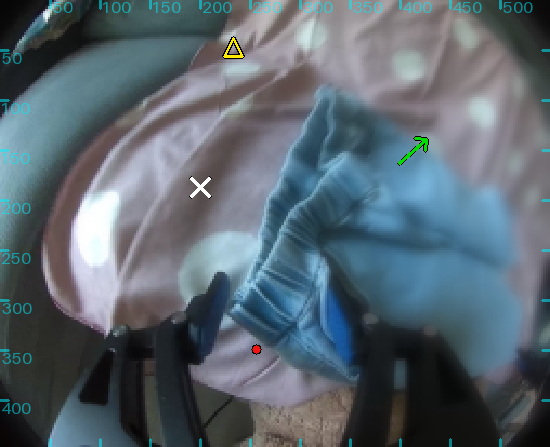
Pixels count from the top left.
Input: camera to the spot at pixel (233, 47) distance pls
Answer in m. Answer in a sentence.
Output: The camera is separated from the spot at pixel (233, 47) by 0.322 metres.
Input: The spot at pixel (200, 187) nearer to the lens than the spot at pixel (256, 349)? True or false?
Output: False.
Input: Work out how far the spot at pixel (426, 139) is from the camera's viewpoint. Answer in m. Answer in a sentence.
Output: The distance from the camera to the spot at pixel (426, 139) is 0.289 metres.
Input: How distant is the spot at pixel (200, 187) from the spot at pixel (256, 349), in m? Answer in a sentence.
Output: The estimated distance from the spot at pixel (200, 187) to the spot at pixel (256, 349) is 0.127 metres.
